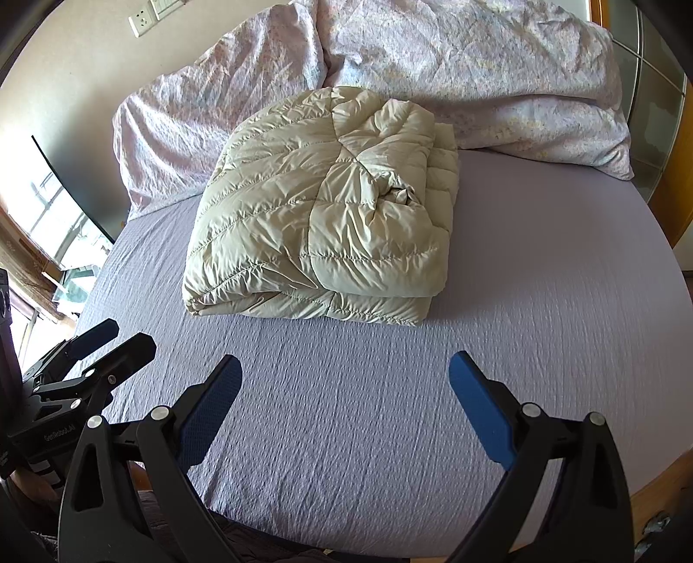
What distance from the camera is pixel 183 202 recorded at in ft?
1.535

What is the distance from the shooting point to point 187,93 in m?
0.340

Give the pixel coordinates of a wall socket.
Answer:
[144,19]

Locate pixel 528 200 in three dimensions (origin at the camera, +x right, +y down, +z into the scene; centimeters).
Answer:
(24.8, -11.1, 28.9)

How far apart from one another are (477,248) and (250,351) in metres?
0.265

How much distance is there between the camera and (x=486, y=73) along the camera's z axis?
260mm

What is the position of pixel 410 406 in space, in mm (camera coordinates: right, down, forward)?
(53, 103, 199)

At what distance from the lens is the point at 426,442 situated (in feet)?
0.589

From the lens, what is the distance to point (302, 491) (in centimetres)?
17.3

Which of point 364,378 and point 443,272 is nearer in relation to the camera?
point 443,272

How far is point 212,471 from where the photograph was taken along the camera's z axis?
0.623ft

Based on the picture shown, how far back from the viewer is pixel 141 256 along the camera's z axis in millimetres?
406

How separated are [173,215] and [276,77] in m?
0.332

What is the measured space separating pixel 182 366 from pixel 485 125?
54.7 cm

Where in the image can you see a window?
[47,225]

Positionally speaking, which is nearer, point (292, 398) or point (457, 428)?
point (457, 428)

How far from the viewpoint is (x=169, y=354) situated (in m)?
0.273

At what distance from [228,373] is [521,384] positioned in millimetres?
225

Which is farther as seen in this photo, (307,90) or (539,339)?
(307,90)
